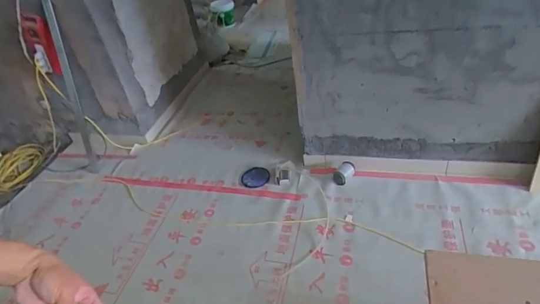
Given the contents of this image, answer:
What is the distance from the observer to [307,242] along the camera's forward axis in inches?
62.37

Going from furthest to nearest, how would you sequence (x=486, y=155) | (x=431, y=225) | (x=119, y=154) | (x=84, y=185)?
(x=119, y=154)
(x=84, y=185)
(x=486, y=155)
(x=431, y=225)

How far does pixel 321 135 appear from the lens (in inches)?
72.18

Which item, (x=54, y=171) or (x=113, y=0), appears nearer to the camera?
(x=113, y=0)

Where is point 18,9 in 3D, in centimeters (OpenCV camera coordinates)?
(-112.6, -63.6, 160.7)

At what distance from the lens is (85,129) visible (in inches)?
79.99

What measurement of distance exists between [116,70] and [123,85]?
89mm

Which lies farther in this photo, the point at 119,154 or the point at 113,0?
the point at 119,154

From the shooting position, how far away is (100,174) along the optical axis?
6.630 feet

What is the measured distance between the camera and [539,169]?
1651mm

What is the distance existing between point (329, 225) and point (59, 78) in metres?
1.525

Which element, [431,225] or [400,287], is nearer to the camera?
[400,287]

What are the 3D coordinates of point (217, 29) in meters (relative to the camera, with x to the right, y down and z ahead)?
(-0.378, -0.892, 2.608)

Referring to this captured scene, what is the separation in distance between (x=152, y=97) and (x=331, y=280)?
1404mm

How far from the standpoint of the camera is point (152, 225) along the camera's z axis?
1.698 m

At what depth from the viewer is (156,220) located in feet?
5.632

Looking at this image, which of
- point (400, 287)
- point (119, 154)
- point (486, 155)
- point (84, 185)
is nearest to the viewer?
point (400, 287)

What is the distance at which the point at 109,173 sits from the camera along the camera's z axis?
2026 mm

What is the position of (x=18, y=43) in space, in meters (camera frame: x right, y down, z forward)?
(-1.240, -0.535, 1.769)

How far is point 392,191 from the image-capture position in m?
1.758

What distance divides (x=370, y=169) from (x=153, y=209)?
113.3 centimetres

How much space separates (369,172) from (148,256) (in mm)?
1152

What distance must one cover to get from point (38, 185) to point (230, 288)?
1278 millimetres
